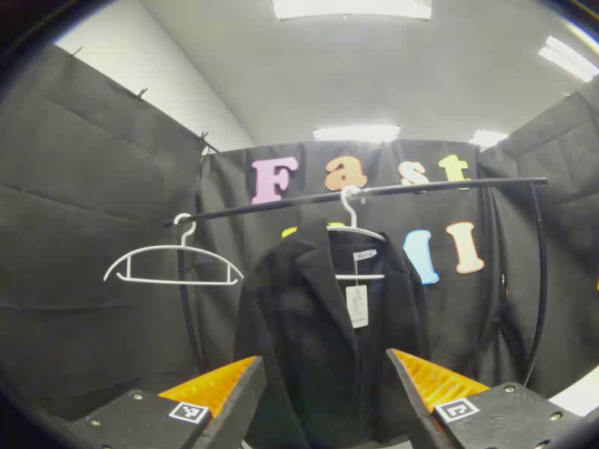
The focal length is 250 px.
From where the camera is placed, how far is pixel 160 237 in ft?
3.825

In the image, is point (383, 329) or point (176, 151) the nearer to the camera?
point (383, 329)

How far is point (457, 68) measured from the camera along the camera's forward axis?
1576mm

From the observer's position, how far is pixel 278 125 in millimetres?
3203

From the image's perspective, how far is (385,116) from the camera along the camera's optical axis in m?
2.726

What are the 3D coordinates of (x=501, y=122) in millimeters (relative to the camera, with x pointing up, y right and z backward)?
(1509, 2444, -1976)

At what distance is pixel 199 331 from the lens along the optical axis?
1233mm

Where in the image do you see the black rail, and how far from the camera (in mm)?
(367, 192), 555 mm

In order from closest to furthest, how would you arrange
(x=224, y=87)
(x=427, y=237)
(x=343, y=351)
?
(x=343, y=351) → (x=427, y=237) → (x=224, y=87)

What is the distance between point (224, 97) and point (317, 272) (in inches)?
122.08

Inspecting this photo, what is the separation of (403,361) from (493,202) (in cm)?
135.0

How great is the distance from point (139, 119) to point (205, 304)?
1320mm

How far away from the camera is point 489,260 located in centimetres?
105.9

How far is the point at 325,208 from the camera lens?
4.643ft

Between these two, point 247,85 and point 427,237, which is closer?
point 427,237

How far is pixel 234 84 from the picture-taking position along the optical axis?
238.1cm

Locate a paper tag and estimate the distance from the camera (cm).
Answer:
(356,306), 53.6 cm

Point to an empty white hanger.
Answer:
[173, 262]

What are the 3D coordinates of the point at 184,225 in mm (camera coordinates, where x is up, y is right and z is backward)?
(-1, -376, -734)

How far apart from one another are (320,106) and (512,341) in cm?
321.8
